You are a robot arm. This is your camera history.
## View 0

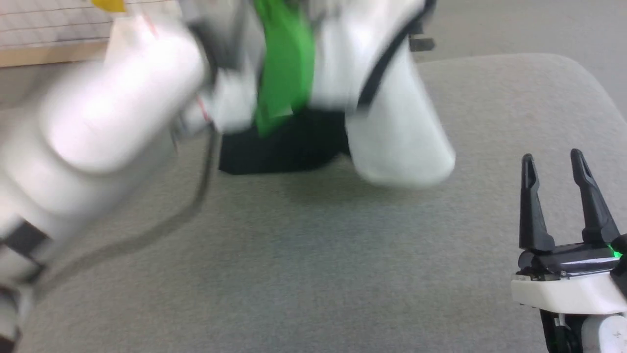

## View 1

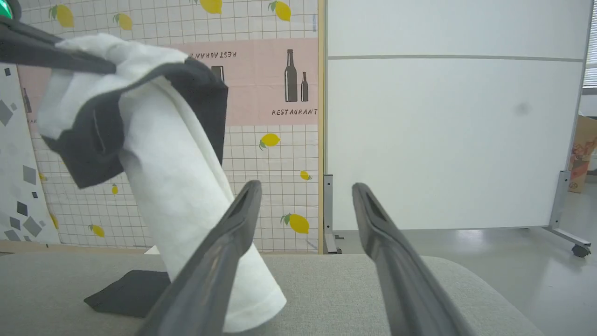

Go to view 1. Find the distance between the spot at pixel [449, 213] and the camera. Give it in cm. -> About 114.3cm
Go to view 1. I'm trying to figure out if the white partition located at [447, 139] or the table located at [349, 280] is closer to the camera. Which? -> The table
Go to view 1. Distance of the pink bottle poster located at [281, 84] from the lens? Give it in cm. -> About 87.1cm
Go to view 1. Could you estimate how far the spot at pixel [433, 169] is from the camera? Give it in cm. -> About 109.8cm
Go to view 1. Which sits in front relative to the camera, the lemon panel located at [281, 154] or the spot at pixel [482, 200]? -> The lemon panel located at [281, 154]
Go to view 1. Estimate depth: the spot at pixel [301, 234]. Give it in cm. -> About 99.3cm
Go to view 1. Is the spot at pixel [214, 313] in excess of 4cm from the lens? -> Yes
